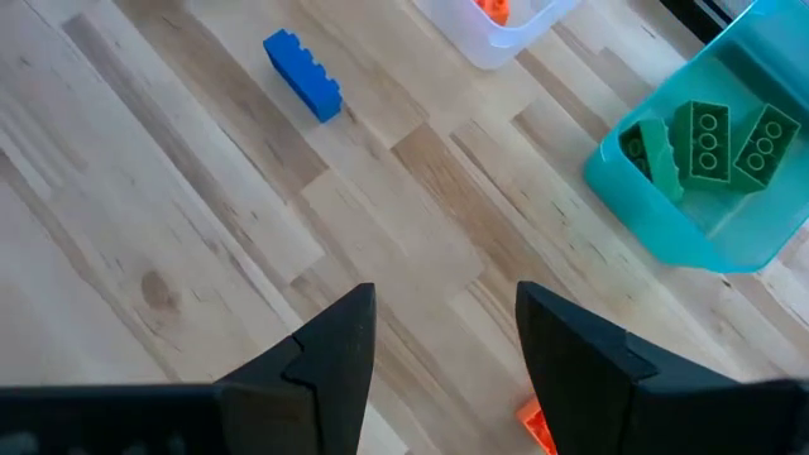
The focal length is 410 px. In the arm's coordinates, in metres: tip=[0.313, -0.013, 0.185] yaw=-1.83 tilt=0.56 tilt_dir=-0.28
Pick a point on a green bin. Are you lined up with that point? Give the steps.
Green bin: pixel (708, 164)
Where the gripper would land: (424, 306)
Error right in the image ≈ 0.220 m
Error up in the image ≈ 0.108 m
Image right, in the arm's axes = (cos(yaw), sin(yaw)) = (cos(-1.83), sin(-1.83)) = (-0.256, -0.967)
Image up, in the arm's axes = (-sin(yaw), cos(yaw)) = (0.967, -0.256)
Move = error right * image right + error up * image up = 0.220 * (-0.256, -0.967) + 0.108 * (0.967, -0.256) = (0.048, -0.240) m
New position = tip + move = (0.313, -0.013) + (0.048, -0.240) = (0.361, -0.253) m
Length of the move = sqrt(0.048^2 + (-0.240)^2) = 0.245 m
Lined up (within 0.02 m)? 0.245 >= 0.02, so no
